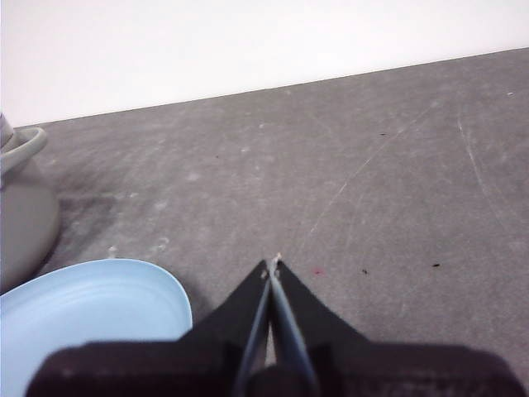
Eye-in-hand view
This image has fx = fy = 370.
Projected onto the approach axis, the distance from the fingertips to the light-blue plate @ (87,318) comes to 12.5 cm.
For the fingers to point right at the light-blue plate @ (87,318), the wrist-cam view says move down.
The sideways correction needed to align the end effector with the sage-green steamer @ (23,211) is 21.8 cm left.
The approach depth from the fingertips to the sage-green steamer @ (23,211) is about 18.9 cm.
The arm's lateral step to align the jaws with the light-blue plate @ (87,318) is 14.4 cm left.
